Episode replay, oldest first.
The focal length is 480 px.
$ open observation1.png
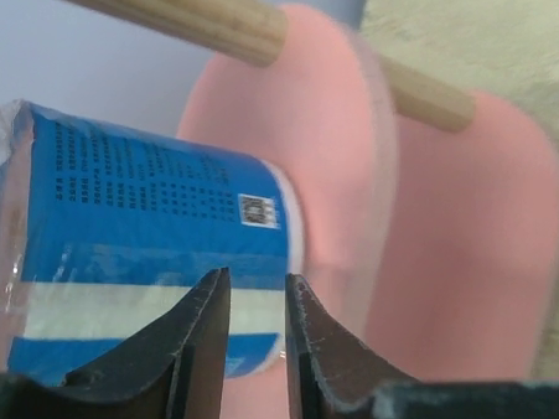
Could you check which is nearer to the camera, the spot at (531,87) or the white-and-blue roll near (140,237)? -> white-and-blue roll near (140,237)
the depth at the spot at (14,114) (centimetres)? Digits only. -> 15.3
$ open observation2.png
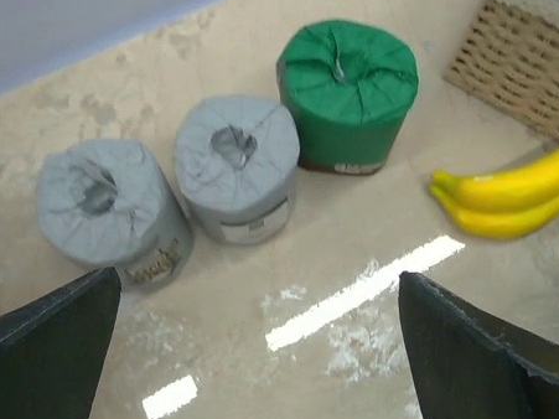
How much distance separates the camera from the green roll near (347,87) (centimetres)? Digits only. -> 40.6
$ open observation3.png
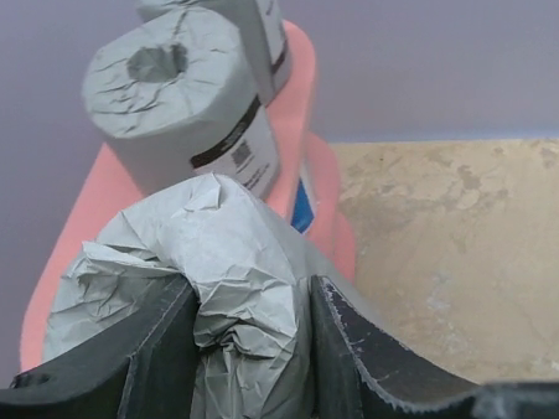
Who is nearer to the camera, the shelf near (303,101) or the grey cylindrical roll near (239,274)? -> grey cylindrical roll
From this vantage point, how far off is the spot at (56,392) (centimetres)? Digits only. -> 6.2
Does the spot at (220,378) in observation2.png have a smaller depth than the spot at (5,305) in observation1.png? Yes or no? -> no
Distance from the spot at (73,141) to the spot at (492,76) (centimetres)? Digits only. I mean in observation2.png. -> 44.7
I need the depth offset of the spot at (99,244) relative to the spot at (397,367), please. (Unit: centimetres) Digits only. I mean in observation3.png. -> 5.5
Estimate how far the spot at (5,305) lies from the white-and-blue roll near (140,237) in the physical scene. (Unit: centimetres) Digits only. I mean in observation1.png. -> 4.3
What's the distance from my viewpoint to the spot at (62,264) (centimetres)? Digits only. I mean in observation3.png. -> 35.8
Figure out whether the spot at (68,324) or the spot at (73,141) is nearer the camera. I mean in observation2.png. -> spot at (68,324)
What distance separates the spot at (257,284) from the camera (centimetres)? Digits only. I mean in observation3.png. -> 11.9
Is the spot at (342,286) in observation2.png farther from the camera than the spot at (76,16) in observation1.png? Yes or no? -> yes
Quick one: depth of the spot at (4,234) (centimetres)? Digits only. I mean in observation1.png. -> 13.8
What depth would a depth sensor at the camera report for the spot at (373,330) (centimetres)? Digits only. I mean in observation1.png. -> 38.6
